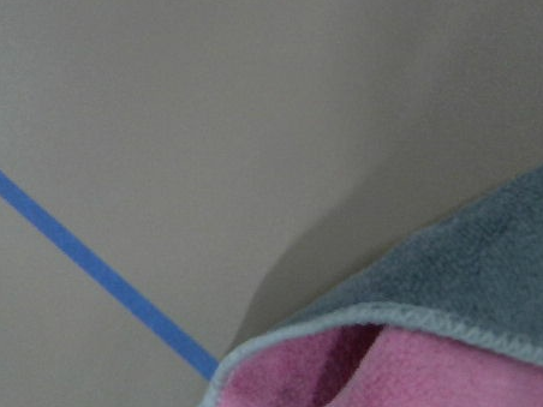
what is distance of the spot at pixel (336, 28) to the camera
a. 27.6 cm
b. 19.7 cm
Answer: b
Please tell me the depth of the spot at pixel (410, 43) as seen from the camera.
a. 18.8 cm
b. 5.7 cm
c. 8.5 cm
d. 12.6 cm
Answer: a
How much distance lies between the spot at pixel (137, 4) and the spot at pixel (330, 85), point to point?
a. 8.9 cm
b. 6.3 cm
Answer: a
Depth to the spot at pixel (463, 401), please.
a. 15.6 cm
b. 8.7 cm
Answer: a
